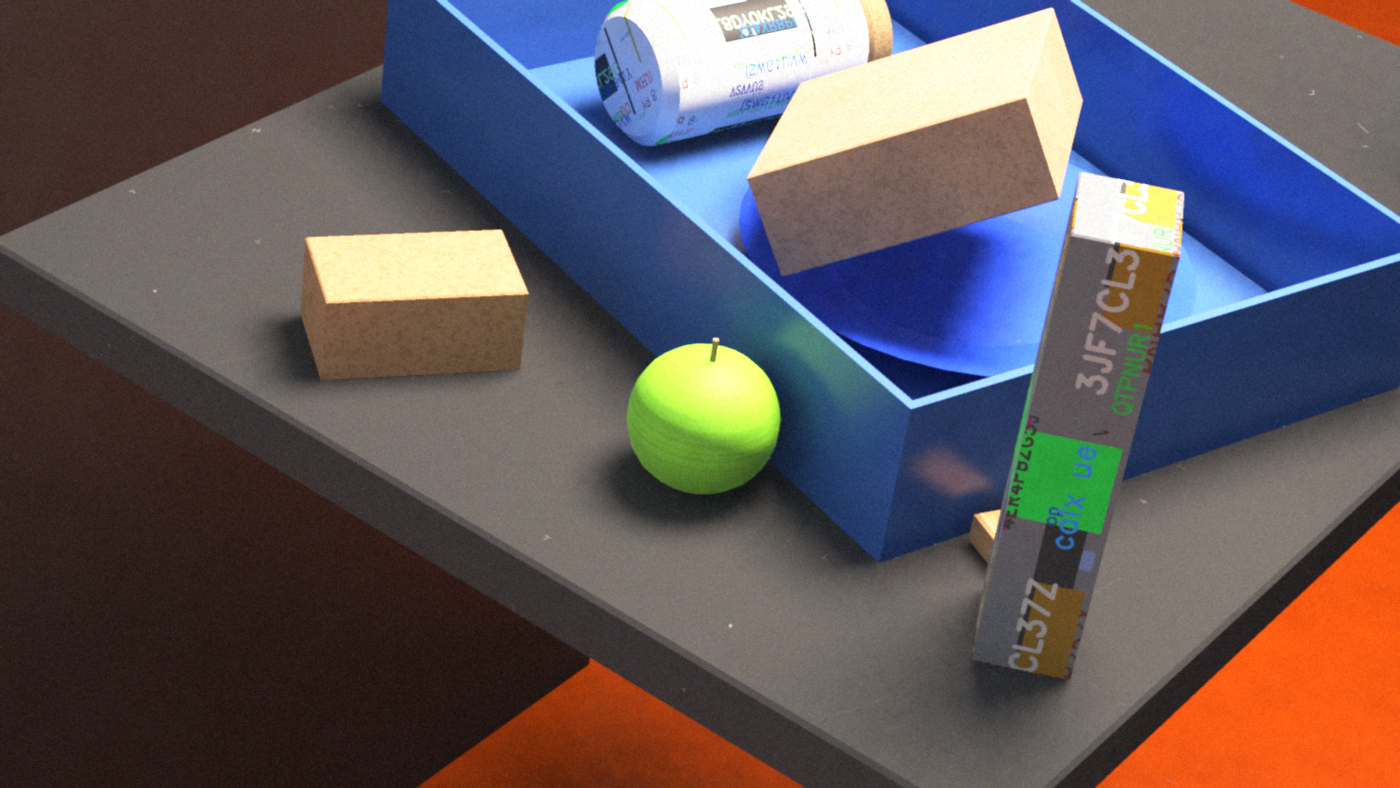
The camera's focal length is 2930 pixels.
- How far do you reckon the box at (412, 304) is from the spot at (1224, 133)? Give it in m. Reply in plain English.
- About 0.4 metres, straight-line.
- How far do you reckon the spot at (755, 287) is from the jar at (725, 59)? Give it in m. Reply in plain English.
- About 0.2 metres, straight-line.
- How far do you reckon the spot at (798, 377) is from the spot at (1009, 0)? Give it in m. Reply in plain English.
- About 0.4 metres, straight-line.
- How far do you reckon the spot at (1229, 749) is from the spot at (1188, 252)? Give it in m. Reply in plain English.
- About 1.0 metres, straight-line.
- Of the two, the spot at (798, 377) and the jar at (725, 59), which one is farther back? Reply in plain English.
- My answer is the jar at (725, 59).
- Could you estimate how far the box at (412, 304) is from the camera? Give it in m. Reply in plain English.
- Around 1.2 metres.
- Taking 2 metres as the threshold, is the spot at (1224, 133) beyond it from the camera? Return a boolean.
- false
